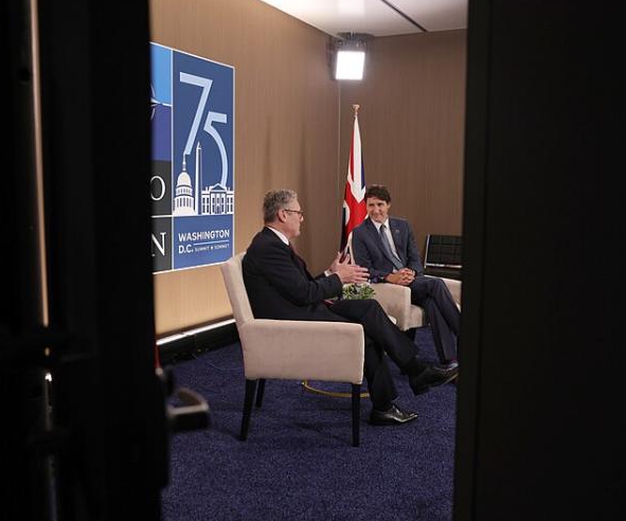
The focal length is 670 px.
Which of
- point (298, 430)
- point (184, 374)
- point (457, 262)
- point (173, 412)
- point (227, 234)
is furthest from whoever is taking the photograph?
point (457, 262)

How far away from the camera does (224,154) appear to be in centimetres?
545

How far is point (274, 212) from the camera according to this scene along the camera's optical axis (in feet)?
11.9

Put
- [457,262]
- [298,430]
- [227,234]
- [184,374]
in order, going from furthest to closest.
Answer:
1. [457,262]
2. [227,234]
3. [184,374]
4. [298,430]

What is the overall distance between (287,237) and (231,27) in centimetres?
258

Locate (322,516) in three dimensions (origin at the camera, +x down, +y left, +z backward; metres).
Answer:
(0.99, -0.04, -2.58)

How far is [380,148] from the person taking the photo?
7254 millimetres

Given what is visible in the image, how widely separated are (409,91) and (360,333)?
4.43 m

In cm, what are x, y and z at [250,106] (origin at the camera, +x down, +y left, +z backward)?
(-134, 54, -581)

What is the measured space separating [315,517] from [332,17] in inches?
198

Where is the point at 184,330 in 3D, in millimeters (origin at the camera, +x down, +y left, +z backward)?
(547, 995, -5182)

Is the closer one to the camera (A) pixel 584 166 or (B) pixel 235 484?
(A) pixel 584 166

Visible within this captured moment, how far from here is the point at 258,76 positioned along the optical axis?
5903 mm

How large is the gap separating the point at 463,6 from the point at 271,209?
3481mm

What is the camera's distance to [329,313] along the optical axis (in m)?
3.74

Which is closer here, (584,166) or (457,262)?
(584,166)

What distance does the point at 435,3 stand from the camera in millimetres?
5890

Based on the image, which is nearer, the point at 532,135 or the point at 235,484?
the point at 532,135

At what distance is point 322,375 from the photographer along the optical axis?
3.31 meters

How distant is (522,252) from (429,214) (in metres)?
5.98

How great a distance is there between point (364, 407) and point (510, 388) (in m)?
2.77

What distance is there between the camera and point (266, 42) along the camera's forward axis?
5.98 meters

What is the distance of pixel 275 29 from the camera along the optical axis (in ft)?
20.0
